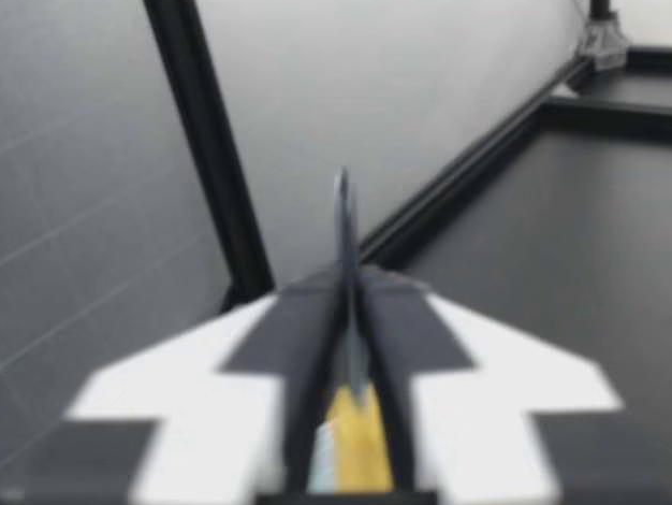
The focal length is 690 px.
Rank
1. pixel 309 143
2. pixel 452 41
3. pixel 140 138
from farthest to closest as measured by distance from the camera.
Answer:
1. pixel 452 41
2. pixel 309 143
3. pixel 140 138

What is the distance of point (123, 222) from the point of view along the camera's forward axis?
42.2cm

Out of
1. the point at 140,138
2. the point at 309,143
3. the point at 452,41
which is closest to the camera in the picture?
the point at 140,138

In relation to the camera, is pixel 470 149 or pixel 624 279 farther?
pixel 470 149

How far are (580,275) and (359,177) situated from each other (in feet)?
0.61

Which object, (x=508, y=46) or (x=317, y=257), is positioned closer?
(x=317, y=257)

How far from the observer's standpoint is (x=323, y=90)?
499 mm

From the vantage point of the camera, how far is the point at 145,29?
394 millimetres

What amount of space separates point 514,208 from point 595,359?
0.624ft

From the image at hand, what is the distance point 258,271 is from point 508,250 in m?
0.19

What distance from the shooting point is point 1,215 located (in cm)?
36.9

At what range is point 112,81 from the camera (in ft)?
1.28

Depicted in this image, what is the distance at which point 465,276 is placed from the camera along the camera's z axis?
49.3 centimetres

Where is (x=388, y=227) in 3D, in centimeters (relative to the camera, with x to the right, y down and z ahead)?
(4.2, -2.1, 55.7)

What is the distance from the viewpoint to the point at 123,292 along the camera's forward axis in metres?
0.44

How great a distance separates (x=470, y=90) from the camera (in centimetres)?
63.8

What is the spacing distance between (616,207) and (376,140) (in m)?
0.20

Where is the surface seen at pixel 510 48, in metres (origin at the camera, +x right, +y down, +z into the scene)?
(0.173, -0.203, 0.675)

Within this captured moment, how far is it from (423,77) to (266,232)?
0.20 m

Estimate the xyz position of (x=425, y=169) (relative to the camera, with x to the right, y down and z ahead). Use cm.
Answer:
(8.0, -7.4, 61.0)

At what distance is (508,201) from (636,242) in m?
0.12

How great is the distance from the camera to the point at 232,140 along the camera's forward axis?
1.397ft

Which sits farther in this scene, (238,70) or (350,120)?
(350,120)
